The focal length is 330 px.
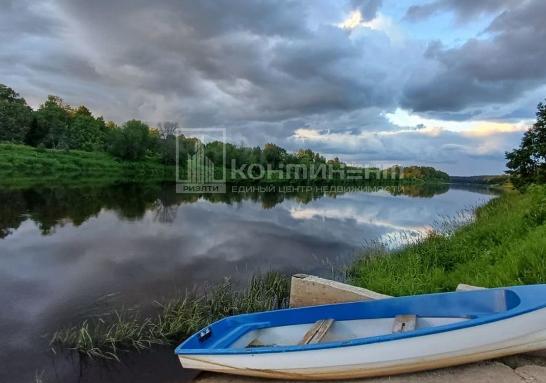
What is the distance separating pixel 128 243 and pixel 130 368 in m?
8.34

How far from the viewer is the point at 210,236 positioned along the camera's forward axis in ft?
49.7

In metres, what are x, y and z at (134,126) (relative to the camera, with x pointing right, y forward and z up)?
(-26.10, 63.60, 12.67)

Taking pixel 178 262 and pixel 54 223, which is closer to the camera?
pixel 178 262

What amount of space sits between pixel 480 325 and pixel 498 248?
4.33 metres

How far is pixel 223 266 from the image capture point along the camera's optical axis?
1070 centimetres

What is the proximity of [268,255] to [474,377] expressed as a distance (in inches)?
346

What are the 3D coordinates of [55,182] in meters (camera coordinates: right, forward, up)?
(-21.59, 34.65, 1.06)

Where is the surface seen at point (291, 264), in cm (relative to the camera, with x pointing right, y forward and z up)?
(66, 1068, -231)

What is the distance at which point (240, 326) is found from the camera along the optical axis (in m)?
5.24

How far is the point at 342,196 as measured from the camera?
39477mm

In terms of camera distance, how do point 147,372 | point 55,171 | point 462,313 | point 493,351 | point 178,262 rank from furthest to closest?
point 55,171 → point 178,262 → point 147,372 → point 462,313 → point 493,351

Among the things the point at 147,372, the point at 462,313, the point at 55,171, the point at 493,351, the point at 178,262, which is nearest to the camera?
the point at 493,351

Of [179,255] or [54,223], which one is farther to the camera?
[54,223]

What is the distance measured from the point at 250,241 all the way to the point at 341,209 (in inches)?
514

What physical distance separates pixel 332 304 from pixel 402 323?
3.36ft

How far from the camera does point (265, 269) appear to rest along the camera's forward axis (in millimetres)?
10122

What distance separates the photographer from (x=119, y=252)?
1194 centimetres

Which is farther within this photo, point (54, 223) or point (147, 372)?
point (54, 223)

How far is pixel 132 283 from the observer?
9.10m

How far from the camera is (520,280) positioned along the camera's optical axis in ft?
15.8

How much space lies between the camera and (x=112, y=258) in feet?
36.7

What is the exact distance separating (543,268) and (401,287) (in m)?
2.23
